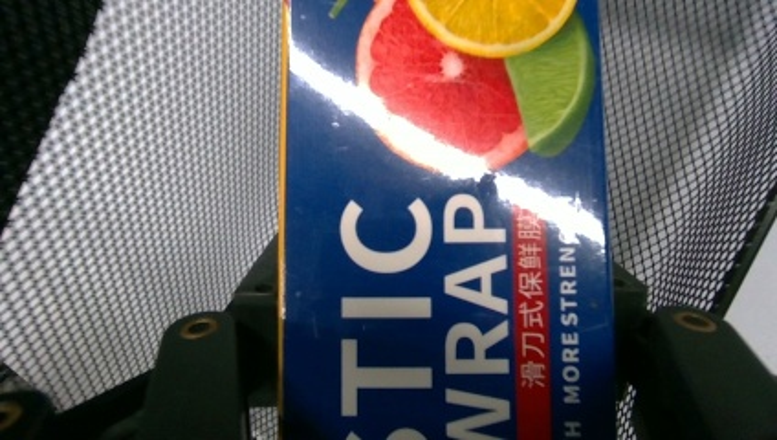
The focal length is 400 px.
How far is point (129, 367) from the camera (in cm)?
23.2
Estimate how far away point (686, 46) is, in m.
0.166
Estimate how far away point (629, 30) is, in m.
0.172
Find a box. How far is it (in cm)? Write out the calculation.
Location: (446, 288)
Edges: (281, 220), (605, 220)
Size in pixels = 605 - 281 = 324 px
Physical size ≈ 4.7 cm
Depth = focal length · physical size / size in pixels = 400 · 4.7 / 324 = 5.8 cm
